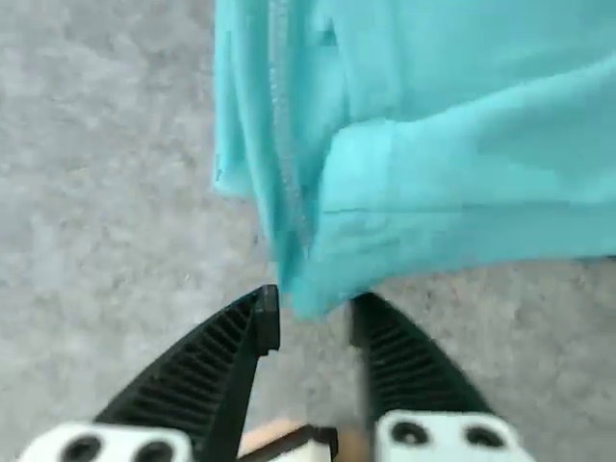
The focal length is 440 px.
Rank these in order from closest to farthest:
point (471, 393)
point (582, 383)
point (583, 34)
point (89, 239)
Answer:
point (471, 393)
point (583, 34)
point (89, 239)
point (582, 383)

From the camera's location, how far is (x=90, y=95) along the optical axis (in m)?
0.131

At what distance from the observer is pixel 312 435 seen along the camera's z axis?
19.8cm

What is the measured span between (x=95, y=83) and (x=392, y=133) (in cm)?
8.7

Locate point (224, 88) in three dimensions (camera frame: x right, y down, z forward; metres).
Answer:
(-0.020, -0.040, 0.124)

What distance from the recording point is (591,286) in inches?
6.34

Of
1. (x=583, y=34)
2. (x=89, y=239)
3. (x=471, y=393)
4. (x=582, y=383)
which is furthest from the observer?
(x=582, y=383)

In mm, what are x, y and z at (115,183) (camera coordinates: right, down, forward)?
(-59, -14, 144)

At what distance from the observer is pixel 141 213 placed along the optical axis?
0.148 m

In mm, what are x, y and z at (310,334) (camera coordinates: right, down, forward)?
(5, 42, 172)

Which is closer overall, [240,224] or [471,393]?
[471,393]

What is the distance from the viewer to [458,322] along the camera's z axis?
0.552ft

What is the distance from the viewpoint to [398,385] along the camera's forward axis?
8.8cm

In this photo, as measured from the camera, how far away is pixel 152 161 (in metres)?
0.140

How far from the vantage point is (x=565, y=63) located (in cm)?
12.1

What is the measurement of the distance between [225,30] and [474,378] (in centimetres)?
16.0

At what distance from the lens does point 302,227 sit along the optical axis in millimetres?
130

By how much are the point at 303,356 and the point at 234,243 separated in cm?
5.7

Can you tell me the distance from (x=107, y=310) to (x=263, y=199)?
0.270 ft

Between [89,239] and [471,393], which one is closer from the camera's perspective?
[471,393]

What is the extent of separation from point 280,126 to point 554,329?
0.132 meters

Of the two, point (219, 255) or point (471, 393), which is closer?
point (471, 393)

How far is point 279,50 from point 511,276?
0.112 metres
